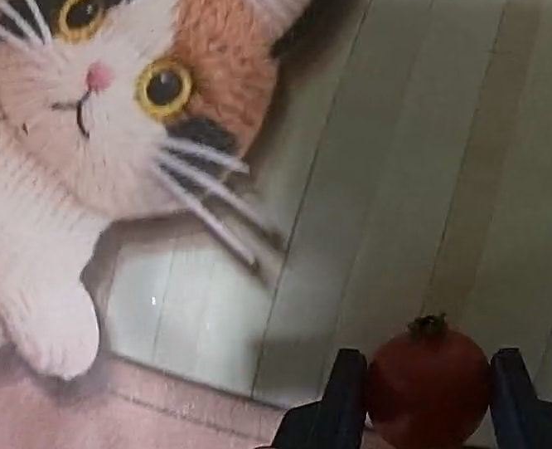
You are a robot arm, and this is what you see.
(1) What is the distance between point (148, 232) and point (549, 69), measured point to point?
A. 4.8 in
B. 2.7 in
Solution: A
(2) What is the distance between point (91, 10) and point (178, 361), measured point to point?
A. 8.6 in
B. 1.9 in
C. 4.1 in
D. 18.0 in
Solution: C
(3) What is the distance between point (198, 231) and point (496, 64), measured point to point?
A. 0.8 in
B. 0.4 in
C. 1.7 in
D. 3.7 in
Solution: D
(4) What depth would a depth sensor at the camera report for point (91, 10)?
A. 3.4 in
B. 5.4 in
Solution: B
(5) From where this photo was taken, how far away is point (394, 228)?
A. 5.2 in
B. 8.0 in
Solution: A
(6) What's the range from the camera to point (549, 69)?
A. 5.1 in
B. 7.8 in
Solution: A
